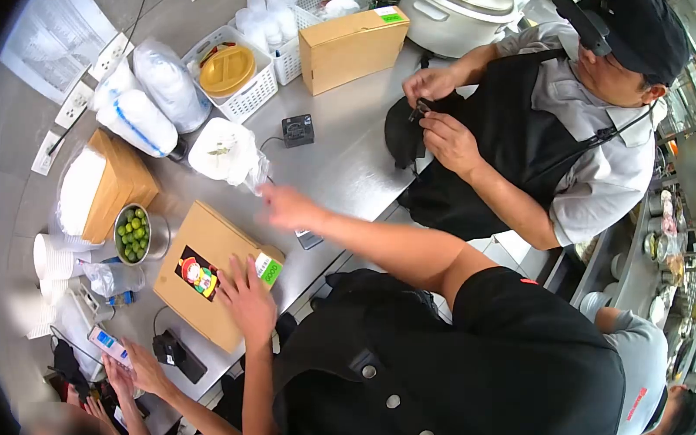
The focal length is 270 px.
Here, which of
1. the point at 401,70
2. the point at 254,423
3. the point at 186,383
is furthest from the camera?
the point at 401,70

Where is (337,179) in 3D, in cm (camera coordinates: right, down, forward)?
(-2.9, -9.9, 69.6)

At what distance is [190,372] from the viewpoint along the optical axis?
0.570 m

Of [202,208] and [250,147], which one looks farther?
[250,147]

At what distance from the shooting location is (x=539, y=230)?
17.52 inches

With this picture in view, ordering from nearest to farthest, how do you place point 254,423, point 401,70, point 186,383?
1. point 254,423
2. point 186,383
3. point 401,70

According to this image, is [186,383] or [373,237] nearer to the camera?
[373,237]

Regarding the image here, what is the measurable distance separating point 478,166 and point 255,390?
24.10 inches

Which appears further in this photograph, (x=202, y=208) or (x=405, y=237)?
(x=202, y=208)

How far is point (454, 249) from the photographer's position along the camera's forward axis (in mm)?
371

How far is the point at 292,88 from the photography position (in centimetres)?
72.6

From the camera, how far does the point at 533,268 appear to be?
61.47 inches

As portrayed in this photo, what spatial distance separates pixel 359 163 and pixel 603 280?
1691 mm

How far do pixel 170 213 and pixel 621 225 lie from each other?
2510mm

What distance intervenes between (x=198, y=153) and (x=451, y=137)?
601 millimetres

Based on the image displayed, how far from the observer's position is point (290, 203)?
0.450 m

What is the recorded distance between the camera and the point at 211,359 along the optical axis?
585 millimetres

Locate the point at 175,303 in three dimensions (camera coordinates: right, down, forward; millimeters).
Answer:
(-426, 203, 527)

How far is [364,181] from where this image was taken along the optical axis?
2.224ft

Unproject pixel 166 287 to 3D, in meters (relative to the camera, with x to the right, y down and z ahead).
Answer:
(-0.451, 0.165, 0.529)

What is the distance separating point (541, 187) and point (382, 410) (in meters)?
0.505

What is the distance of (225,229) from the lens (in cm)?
57.0

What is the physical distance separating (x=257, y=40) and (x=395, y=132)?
19.07 inches
